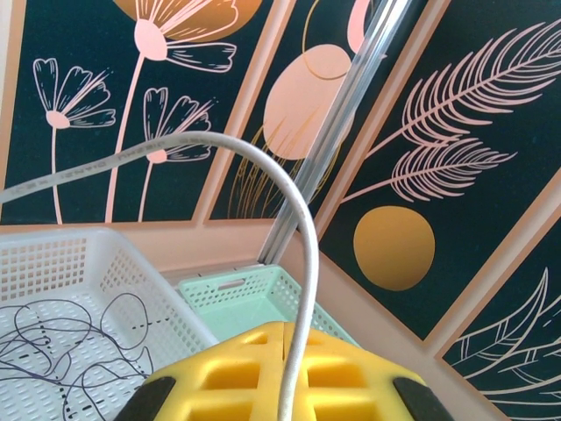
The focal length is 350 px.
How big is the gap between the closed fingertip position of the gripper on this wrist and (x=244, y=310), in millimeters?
630

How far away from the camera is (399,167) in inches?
27.91

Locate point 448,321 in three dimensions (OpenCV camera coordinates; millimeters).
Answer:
(318, 204, 645)

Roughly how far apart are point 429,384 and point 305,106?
605 millimetres

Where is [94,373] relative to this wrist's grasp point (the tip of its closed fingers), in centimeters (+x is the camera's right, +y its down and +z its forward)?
(-24.9, 18.1, 36.7)

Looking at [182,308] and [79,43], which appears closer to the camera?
[79,43]

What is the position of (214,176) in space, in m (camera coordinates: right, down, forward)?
(-0.125, -0.069, 0.673)

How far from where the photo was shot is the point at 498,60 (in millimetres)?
586

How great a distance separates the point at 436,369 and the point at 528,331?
0.18 m

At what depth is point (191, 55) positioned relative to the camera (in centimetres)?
51.1

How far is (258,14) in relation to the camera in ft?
1.77

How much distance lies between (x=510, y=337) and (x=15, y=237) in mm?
784

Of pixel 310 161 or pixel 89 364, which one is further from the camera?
pixel 310 161

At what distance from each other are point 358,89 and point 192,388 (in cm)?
77.4

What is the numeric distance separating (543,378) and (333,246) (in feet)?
1.44

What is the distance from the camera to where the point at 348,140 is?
78.8 centimetres

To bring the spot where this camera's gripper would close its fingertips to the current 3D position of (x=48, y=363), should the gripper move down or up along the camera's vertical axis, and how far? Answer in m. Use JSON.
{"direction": "down", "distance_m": 0.162}

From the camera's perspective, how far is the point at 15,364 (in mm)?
430

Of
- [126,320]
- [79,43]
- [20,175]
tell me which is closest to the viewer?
[79,43]

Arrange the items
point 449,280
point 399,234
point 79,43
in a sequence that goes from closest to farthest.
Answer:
point 79,43, point 449,280, point 399,234

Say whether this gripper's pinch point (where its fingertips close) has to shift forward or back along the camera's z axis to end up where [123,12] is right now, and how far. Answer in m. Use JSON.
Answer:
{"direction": "forward", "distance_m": 0.332}

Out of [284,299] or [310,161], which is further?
[310,161]

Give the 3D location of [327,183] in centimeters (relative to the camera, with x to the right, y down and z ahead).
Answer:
(11.6, -6.8, 82.9)

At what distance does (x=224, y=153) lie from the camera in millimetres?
656

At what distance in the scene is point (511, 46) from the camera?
57.3cm

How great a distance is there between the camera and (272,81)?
63.2cm

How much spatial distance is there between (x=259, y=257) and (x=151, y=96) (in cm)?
53.3
